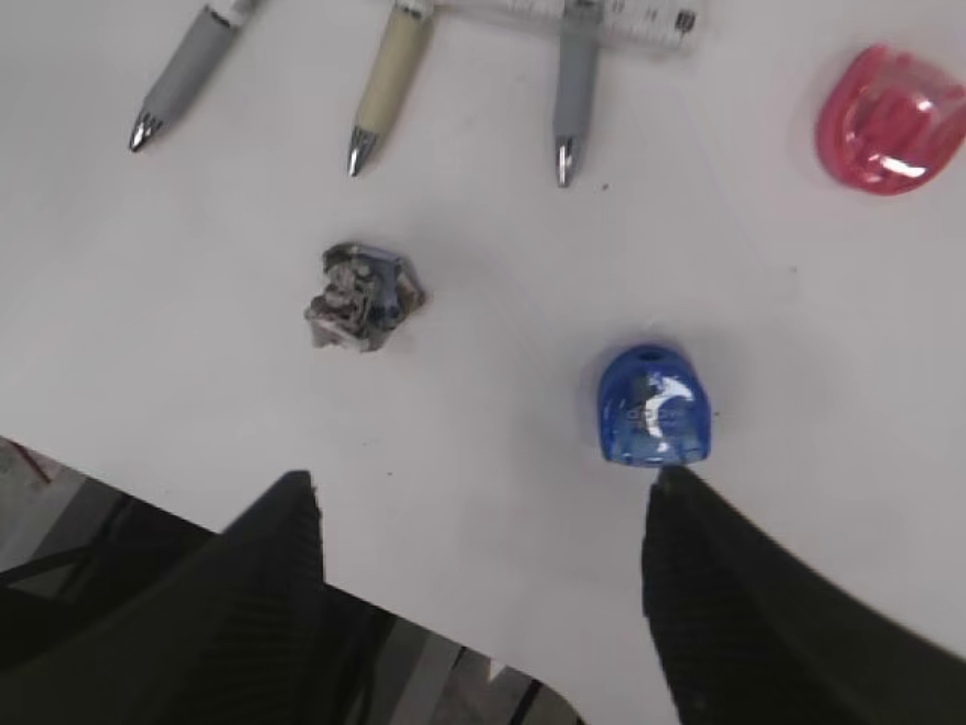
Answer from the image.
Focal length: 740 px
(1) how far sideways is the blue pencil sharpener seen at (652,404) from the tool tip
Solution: Approximately 0.059 m right.
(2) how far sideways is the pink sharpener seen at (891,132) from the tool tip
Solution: Approximately 0.122 m right.
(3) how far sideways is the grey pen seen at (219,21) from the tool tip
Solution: Approximately 0.078 m left.
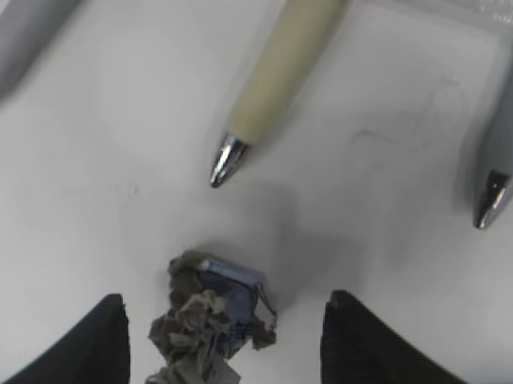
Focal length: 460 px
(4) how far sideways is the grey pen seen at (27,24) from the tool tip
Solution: Approximately 0.047 m left.
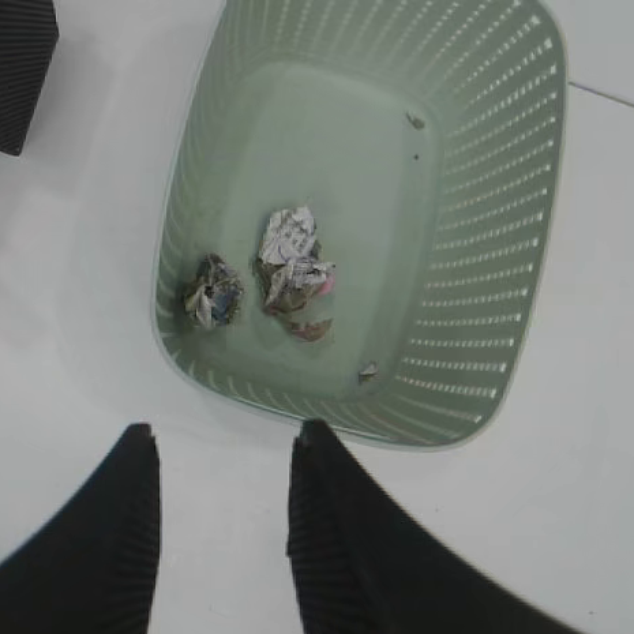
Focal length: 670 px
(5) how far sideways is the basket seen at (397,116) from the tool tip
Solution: Approximately 0.104 m right.
